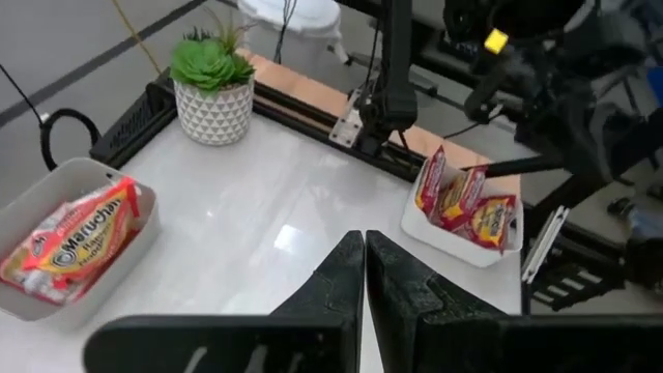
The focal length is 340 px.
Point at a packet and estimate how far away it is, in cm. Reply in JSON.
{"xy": [452, 210], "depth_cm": 55.3}
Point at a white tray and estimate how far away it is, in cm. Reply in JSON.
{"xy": [81, 175], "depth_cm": 46.8}
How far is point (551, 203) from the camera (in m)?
0.62
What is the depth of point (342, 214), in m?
0.61
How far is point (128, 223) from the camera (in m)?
0.44
